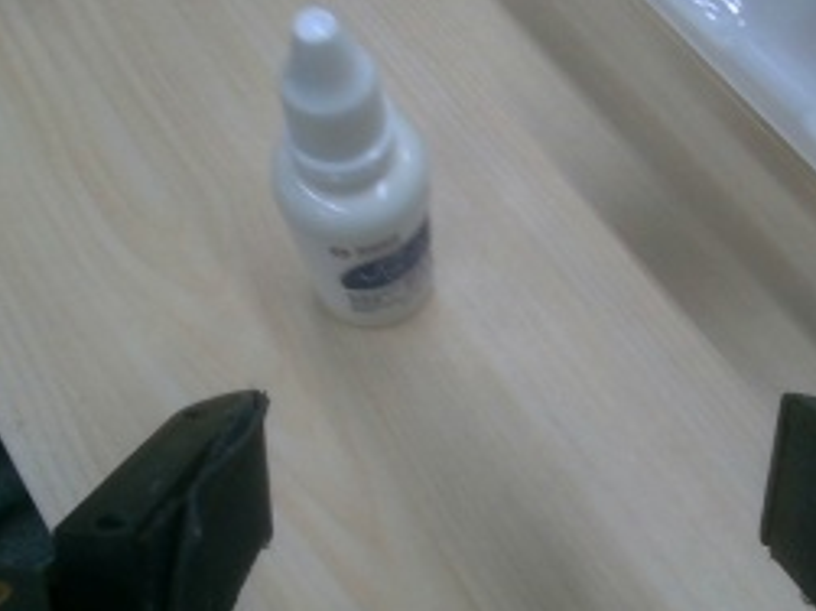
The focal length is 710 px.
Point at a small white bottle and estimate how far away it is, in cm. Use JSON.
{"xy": [349, 154], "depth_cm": 12.0}
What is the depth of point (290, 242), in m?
0.185
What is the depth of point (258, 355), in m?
0.177
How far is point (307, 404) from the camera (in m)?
0.173
